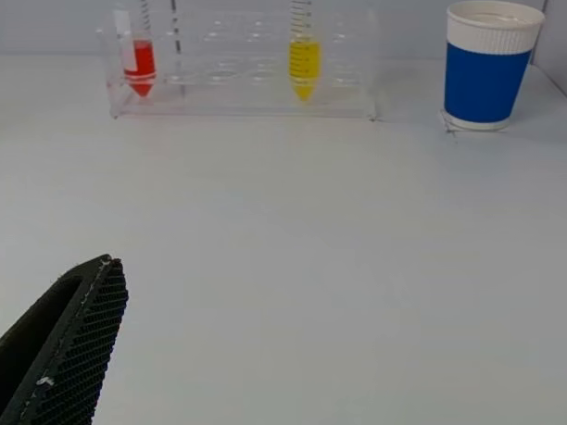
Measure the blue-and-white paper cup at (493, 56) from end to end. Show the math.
Actual size ≈ 11.0 cm
Opposite edges: (491, 129), (496, 1)
Size in the image = sqrt((496 - 491)^2 + (129 - 1)^2) = 128 px
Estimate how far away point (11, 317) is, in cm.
32.8
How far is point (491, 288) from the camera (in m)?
0.35
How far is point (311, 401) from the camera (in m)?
0.28
